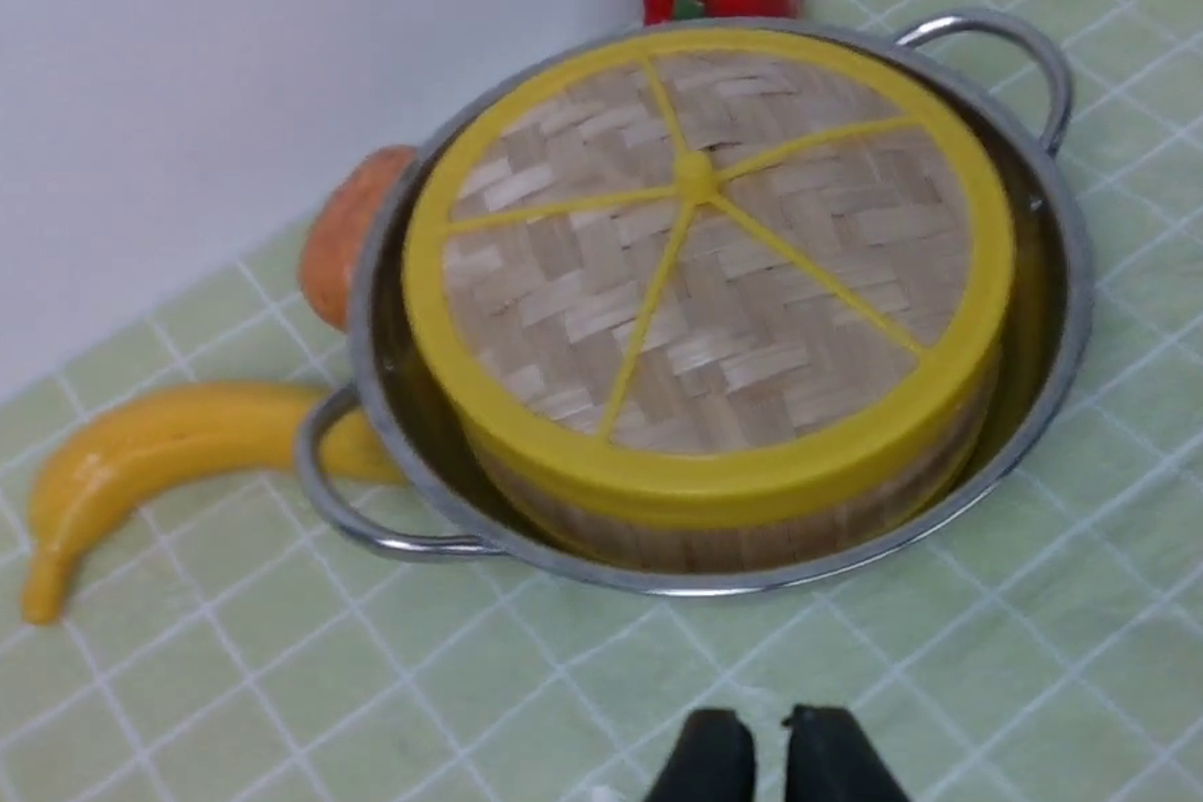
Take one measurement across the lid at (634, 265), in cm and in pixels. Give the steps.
Actual span ≈ 21.0 cm
Edge pixels: (407, 239), (1004, 309)
Apparent span = √((1004 − 407)² + (309 − 239)²) = 601 px
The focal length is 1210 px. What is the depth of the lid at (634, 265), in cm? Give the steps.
Distance = focal length × actual span ÷ apparent span = 1210 × 21.0 ÷ 601 = 42.3 cm
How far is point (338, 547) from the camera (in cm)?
48.2
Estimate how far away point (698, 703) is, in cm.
43.5
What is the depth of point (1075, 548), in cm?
44.5
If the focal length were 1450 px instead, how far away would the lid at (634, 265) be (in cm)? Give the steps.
Distance = focal length × actual span ÷ apparent span = 1450 × 21.0 ÷ 601 = 50.7 cm
